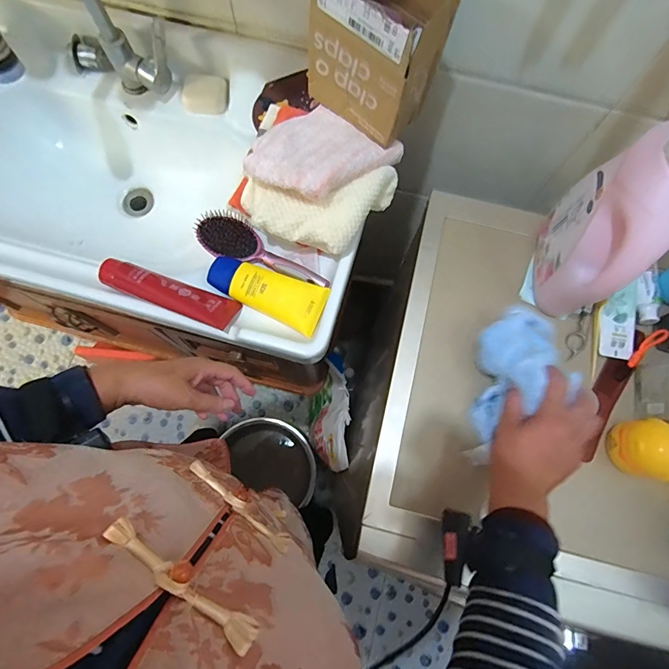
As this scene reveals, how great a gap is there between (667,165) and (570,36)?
281 mm

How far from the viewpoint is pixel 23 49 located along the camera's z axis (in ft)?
2.35

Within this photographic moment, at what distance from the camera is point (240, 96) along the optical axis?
673mm

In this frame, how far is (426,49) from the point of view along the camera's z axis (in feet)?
1.52

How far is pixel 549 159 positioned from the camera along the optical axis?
70.5cm

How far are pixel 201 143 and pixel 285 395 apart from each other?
0.83 meters

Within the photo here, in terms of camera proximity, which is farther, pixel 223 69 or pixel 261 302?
pixel 223 69

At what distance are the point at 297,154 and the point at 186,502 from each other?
0.46 meters

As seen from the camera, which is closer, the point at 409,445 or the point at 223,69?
the point at 409,445

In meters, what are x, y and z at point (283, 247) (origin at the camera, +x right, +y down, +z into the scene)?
(-0.080, -0.137, 0.617)

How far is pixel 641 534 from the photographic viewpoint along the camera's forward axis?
1.691 ft

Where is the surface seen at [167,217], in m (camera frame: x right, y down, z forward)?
(-0.331, -0.232, 0.777)

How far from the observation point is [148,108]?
27.83 inches

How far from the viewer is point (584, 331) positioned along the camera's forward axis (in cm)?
55.0

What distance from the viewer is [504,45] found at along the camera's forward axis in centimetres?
55.4

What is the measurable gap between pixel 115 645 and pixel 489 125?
83.3 cm

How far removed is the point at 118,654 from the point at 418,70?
58.6cm

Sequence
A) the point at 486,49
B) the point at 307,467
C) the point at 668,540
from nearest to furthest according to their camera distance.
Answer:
1. the point at 668,540
2. the point at 486,49
3. the point at 307,467

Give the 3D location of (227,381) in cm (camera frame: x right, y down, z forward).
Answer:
(-13.7, 6.0, 50.1)

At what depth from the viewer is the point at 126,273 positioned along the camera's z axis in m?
0.55

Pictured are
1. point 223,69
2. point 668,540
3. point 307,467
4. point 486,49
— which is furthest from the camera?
point 307,467

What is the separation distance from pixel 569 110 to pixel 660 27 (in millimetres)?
149

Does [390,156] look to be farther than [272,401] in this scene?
No
